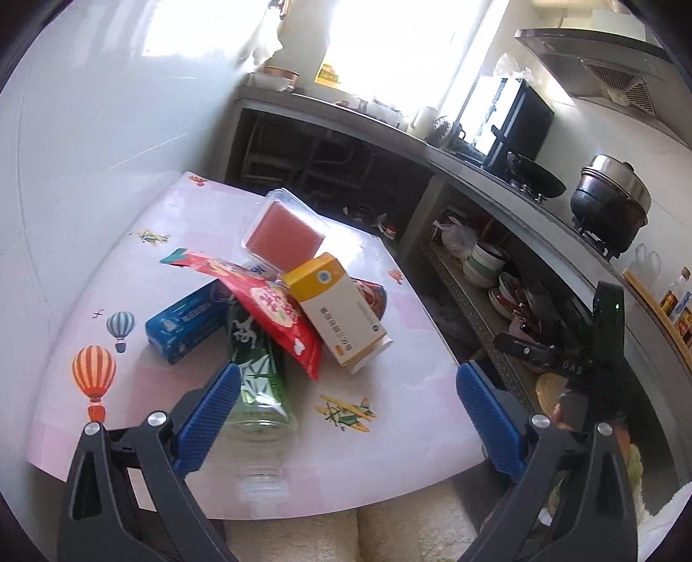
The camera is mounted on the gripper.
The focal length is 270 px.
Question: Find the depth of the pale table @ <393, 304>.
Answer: The pale table @ <393, 304> sits about 48.8 centimeters away.

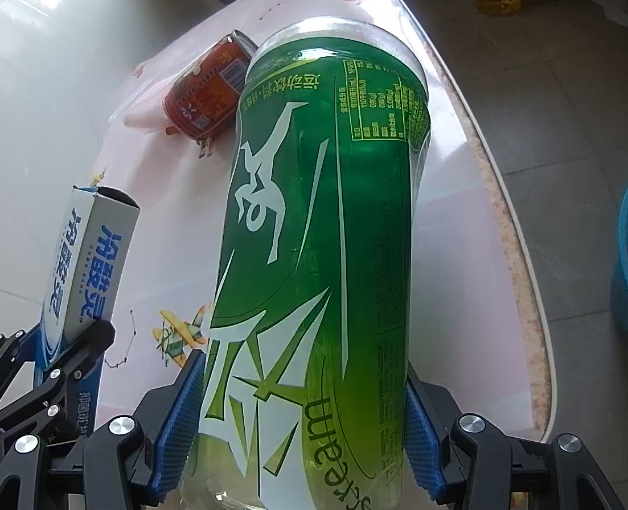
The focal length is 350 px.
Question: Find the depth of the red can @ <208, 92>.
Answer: The red can @ <208, 92> sits about 23.9 centimeters away.

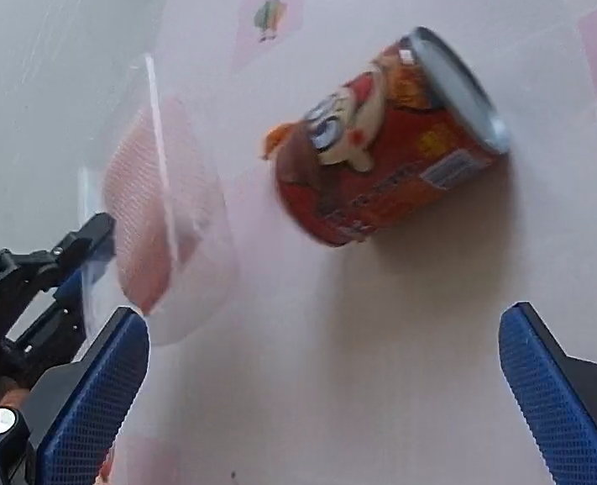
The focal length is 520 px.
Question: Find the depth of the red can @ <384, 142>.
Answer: The red can @ <384, 142> sits about 18.4 centimeters away.

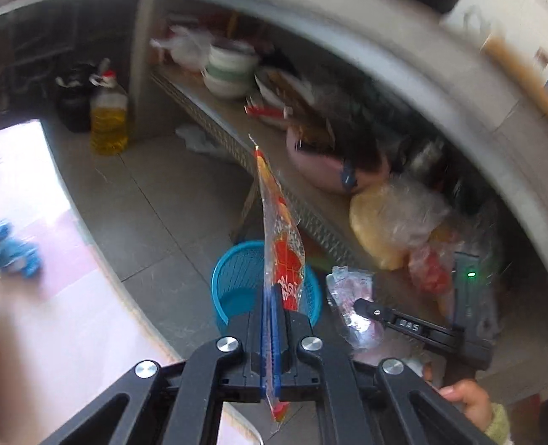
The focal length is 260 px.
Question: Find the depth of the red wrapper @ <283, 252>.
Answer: The red wrapper @ <283, 252> sits about 14.4 centimeters away.

